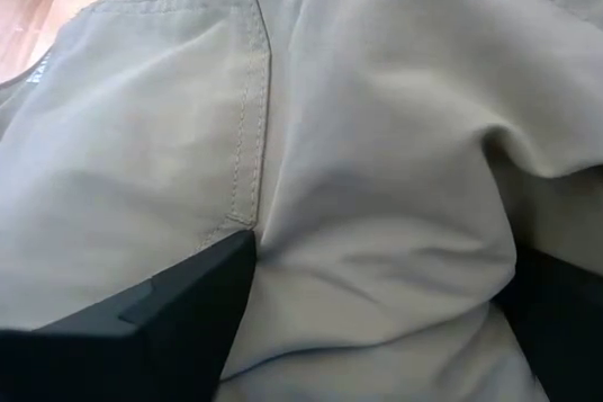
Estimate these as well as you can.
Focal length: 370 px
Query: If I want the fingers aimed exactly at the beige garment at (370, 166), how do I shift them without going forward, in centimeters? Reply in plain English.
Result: 0.3 centimeters to the left and 3.4 centimeters up in the tool frame.
